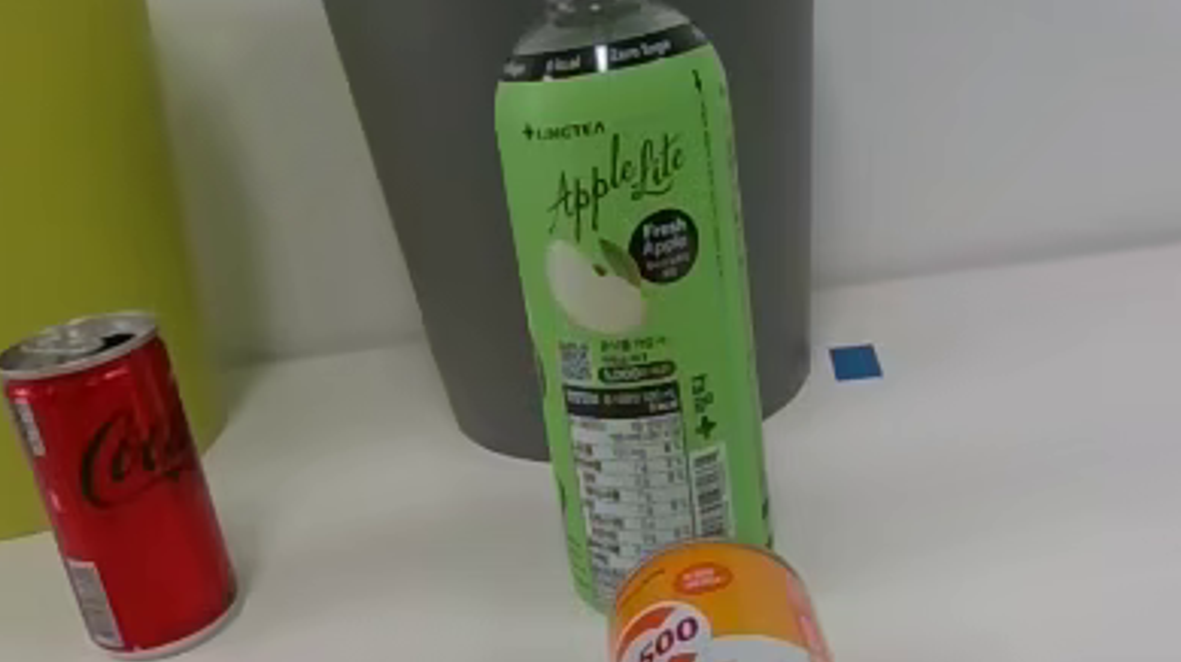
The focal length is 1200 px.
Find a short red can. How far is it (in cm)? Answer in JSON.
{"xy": [104, 426], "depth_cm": 36.0}
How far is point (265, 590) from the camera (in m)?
0.42
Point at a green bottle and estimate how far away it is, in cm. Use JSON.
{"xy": [614, 135], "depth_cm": 29.8}
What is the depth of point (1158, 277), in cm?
53.6
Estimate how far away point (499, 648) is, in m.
0.36
